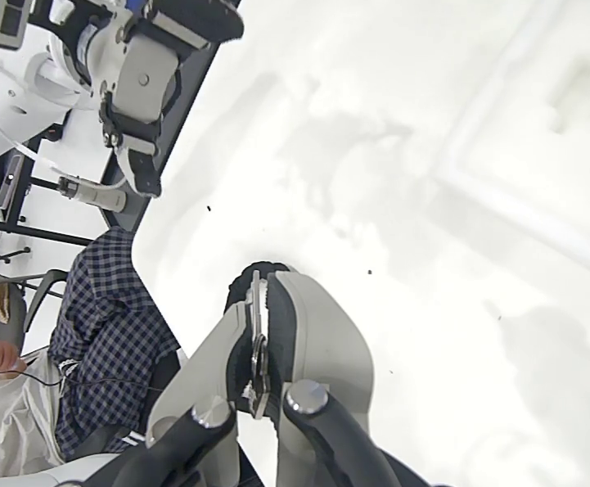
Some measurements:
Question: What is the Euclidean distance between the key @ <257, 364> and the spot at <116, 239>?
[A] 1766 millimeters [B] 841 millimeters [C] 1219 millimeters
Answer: B

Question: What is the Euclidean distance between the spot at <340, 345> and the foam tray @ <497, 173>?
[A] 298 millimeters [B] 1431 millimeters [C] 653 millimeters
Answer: A

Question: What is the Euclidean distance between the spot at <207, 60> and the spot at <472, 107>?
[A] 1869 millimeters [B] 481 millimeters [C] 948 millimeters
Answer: C

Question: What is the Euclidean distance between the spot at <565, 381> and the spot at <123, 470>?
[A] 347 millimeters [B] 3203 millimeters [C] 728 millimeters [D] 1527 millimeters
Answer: A

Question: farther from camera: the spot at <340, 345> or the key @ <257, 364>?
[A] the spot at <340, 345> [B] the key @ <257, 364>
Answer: B

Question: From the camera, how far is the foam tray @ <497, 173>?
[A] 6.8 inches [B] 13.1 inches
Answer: B

